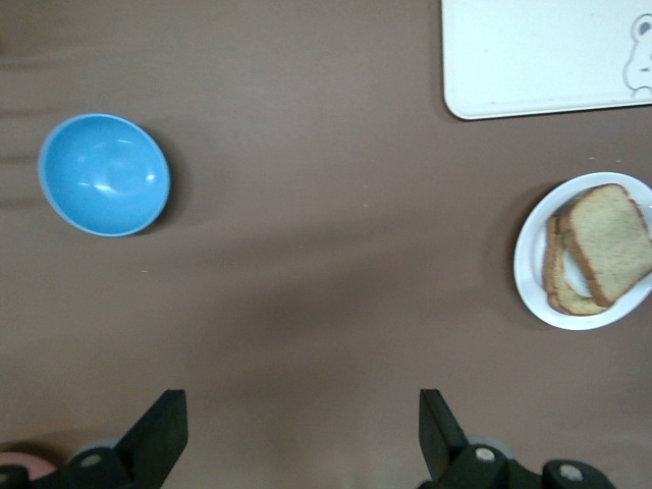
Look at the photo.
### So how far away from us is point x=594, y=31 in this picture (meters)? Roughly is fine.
About 0.50 meters.

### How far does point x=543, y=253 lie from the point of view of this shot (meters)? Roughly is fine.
About 0.54 meters.

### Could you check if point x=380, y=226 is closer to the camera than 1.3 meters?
Yes.

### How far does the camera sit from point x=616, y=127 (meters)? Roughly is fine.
About 0.53 meters.

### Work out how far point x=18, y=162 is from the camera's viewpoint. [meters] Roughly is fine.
About 0.47 meters.

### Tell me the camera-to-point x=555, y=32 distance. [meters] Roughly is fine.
About 0.49 meters.

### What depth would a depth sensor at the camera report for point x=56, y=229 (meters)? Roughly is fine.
About 0.49 meters.

